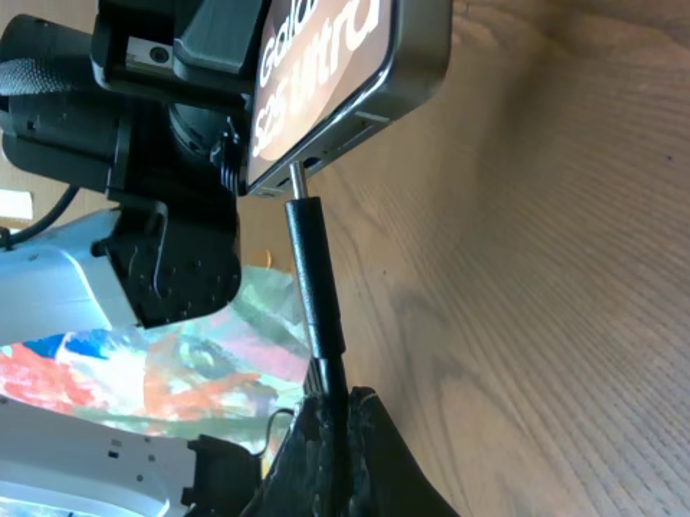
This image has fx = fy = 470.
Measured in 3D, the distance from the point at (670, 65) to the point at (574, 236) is 0.080m.
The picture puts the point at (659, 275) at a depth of 0.186m.
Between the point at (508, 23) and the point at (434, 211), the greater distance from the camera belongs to the point at (434, 211).
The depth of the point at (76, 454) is 0.323m.
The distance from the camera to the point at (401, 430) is 0.381m.
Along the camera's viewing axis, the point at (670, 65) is 0.192m out.
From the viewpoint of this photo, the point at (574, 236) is 0.230m away.
